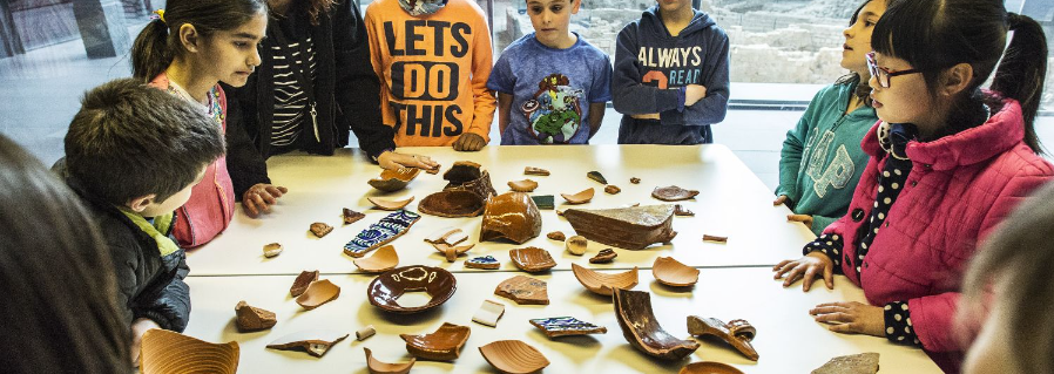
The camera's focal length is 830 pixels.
> how long the shallow ceramic bowl located at (411, 283) is?
About 0.6 ft
> Which has the larger depth value, the terracotta shard located at (625, 225) or the boy in dark jacket located at (141, 191)?
The terracotta shard
> Along its longest axis, how long is the terracotta shard located at (625, 225)?
About 0.7 ft
> I'd like the distance from the camera to the green jacket located at (825, 156).
About 6.7 ft
